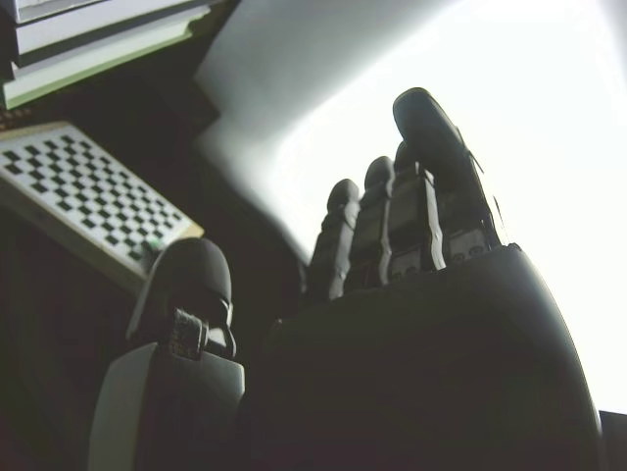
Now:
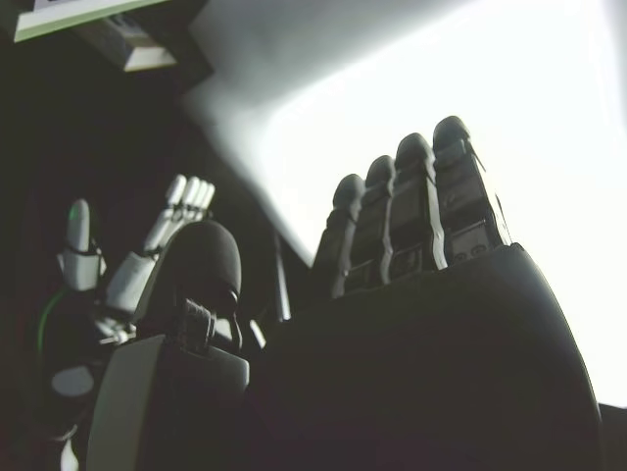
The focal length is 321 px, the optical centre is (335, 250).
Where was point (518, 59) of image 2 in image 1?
[511, 51]
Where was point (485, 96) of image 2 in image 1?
[483, 95]
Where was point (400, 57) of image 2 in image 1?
[389, 71]
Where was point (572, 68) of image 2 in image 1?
[572, 50]
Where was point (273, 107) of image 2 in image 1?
[278, 139]
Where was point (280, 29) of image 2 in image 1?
[273, 65]
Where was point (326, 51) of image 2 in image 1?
[318, 78]
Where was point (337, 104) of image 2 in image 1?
[337, 127]
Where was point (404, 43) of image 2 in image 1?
[391, 57]
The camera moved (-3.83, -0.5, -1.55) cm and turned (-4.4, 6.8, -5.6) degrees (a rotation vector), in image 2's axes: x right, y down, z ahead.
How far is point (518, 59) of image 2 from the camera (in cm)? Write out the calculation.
Same point in image 1: (511, 51)
Lens distortion: small
Corrected for the turn = (511, 51) rotated by (4.4, -6.8, 5.6) degrees = (490, 45)
Shift in x = 490 - 518 = -28 px
Pixels from centre = 490 - 335 = 155 px
Depth = (focal length * move right - pixels from centre * move ahead) / shift = (321 * (-3.83) - 155 * (-1.55)) / (-28) = (-1229.43 - (-240.25)) / (-28) = -989.18 / (-28) = 35.3 cm
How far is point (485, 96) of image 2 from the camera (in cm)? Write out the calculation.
Same point in image 1: (483, 95)
Lens distortion: small
Corrected for the turn = (483, 95) rotated by (4.4, -6.8, 5.6) degrees = (459, 86)
Shift in x = 459 - 485 = -26 px
Pixels from centre = 459 - 335 = 124 px
Depth = (focal length * move right - pixels from centre * move ahead) / shift = (321 * (-3.83) - 124 * (-1.55)) / (-26) = (-1229.43 - (-192.2)) / (-26) = -1037.23 / (-26) = 39.9 cm
